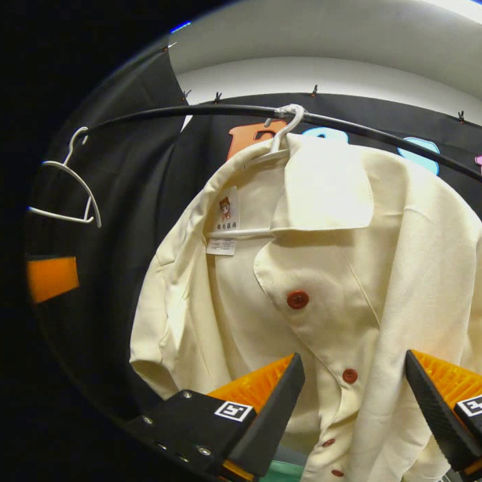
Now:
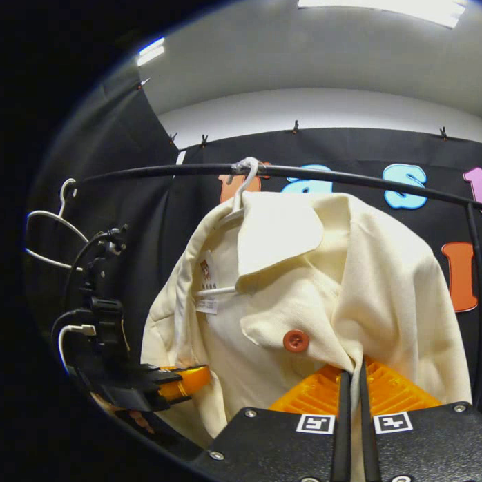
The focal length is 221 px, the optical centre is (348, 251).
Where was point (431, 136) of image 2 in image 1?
[449, 117]
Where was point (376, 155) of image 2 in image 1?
[393, 126]
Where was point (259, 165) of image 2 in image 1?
[304, 112]
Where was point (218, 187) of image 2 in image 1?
[227, 142]
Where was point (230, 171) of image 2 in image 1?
[270, 115]
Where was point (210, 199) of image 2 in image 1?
[216, 155]
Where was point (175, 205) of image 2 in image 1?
[179, 158]
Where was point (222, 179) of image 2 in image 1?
[234, 133]
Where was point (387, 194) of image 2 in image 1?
hidden
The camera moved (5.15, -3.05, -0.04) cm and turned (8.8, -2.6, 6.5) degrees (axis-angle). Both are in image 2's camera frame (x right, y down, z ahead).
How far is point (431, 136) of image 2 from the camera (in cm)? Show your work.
Same point in image 1: (449, 117)
Lens distortion: too large to triangulate
Depth ≈ 110.4 cm
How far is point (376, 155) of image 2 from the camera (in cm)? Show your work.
Same point in image 1: (393, 126)
Lens distortion: too large to triangulate
Depth ≈ 101.0 cm
